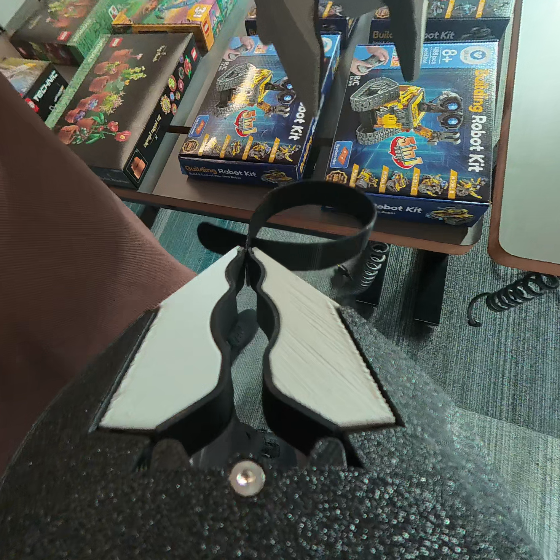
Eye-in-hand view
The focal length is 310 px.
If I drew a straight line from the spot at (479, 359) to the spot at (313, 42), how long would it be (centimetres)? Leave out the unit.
115.3
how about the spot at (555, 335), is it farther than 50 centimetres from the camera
yes
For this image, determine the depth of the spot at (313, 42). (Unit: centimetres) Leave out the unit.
14.4
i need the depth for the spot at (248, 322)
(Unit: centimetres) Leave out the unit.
110.1
